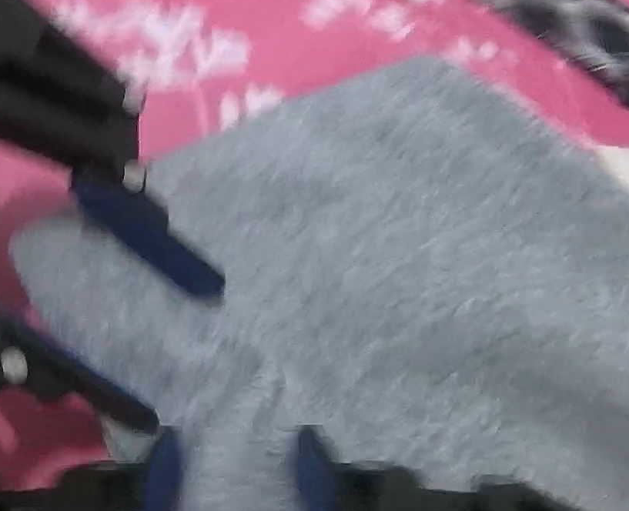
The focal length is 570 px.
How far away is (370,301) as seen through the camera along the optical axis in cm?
18.6

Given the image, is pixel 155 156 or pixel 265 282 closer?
pixel 265 282

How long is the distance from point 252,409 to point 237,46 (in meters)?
0.21

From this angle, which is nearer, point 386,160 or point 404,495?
point 404,495

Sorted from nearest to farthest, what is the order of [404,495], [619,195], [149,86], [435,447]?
[404,495] < [435,447] < [619,195] < [149,86]

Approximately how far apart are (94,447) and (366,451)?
0.299 ft

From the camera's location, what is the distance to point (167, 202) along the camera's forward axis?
215 millimetres

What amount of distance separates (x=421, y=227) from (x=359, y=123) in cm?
5.5

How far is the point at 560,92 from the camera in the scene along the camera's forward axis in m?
0.29

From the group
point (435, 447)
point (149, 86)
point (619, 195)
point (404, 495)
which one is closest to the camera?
point (404, 495)

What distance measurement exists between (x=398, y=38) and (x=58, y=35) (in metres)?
0.20

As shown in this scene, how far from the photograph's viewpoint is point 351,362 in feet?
0.58

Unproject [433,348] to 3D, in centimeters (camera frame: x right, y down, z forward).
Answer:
(3.8, 2.9, 17.8)

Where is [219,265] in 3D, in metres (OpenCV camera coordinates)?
(-0.033, 0.003, 0.199)

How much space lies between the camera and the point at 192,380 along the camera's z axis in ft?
0.56

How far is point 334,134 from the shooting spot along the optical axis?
0.23 meters

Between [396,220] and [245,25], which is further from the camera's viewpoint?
[245,25]

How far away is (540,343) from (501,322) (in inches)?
0.58

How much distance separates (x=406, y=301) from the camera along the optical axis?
0.18 meters

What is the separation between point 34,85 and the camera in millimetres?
156

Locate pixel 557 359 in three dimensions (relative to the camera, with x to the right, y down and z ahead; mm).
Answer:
(79, 31, 171)

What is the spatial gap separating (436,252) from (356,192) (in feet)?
0.12

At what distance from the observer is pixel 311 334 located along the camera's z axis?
183mm
